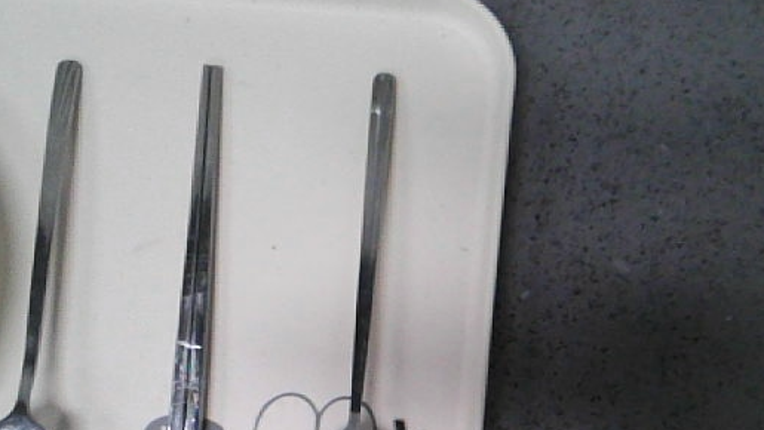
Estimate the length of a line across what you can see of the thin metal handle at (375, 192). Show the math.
Real span ≈ 13.3 cm
Opposite edges: (359, 413), (385, 73)
Apparent span = √((385 − 359)² + (413 − 73)²) = 341 px
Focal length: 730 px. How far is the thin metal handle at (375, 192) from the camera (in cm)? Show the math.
Depth = focal length × real span / apparent span = 730 × 13.3 / 341 = 28.5 cm
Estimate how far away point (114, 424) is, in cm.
28.5
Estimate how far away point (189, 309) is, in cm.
28.5
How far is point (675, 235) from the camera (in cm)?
28.3
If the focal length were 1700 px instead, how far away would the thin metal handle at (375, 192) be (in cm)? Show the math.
Depth = focal length × real span / apparent span = 1700 × 13.3 / 341 = 66.3 cm
